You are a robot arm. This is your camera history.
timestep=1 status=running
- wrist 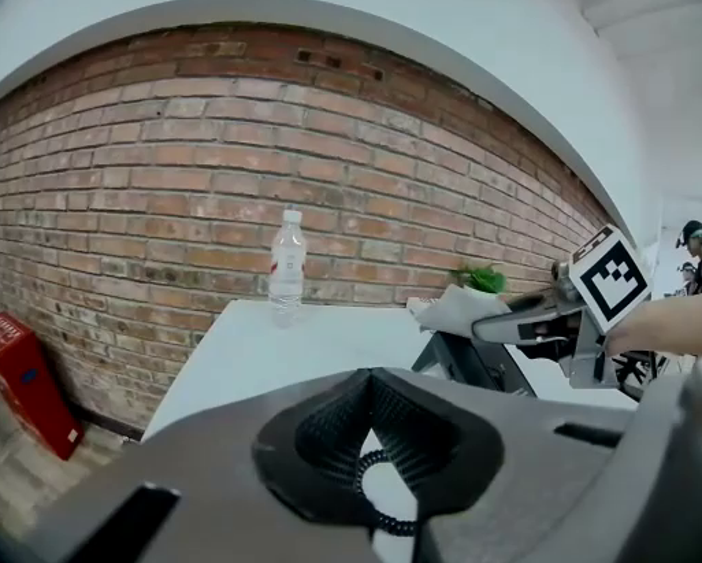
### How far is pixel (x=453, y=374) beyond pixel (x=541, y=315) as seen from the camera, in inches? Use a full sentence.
Along the optical axis, pixel (x=453, y=374) lies beyond pixel (x=541, y=315) by 3.1 in.

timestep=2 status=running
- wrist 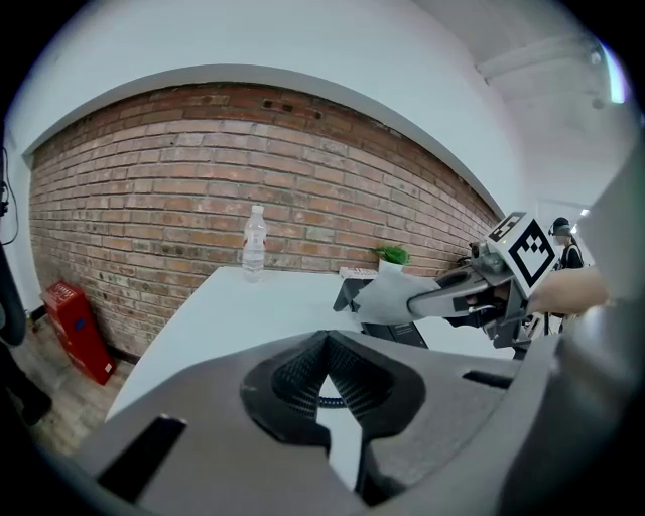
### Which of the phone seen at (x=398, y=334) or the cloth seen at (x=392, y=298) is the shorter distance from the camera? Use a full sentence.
Of the two, the phone seen at (x=398, y=334) and the cloth seen at (x=392, y=298), the one nearest the camera is the cloth.

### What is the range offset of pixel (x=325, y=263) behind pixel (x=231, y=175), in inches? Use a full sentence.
The difference in camera distance, pixel (x=325, y=263) minus pixel (x=231, y=175), is 7.3 in.

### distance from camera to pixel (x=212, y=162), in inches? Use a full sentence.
Pixel (x=212, y=162) has a depth from the camera of 16.1 in.

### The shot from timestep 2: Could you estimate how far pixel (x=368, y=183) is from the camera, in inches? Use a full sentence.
The range from the camera to pixel (x=368, y=183) is 23.3 in.

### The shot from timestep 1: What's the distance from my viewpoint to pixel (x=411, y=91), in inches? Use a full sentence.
The depth of pixel (x=411, y=91) is 16.3 in.

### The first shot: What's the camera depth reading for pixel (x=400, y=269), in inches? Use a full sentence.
In camera coordinates, pixel (x=400, y=269) has a depth of 22.2 in.

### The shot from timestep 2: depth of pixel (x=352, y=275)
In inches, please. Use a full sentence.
Judging by eye, pixel (x=352, y=275) is 22.3 in from the camera.

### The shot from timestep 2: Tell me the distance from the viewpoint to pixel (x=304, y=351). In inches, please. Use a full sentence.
The range from the camera to pixel (x=304, y=351) is 3.1 in.

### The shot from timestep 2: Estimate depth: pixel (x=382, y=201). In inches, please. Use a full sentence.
The distance between the lens and pixel (x=382, y=201) is 24.9 in.

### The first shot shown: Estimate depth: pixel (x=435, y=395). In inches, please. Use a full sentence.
Judging by eye, pixel (x=435, y=395) is 2.9 in from the camera.

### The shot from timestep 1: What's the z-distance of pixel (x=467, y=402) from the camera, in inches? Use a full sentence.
The picture puts pixel (x=467, y=402) at a depth of 2.5 in.

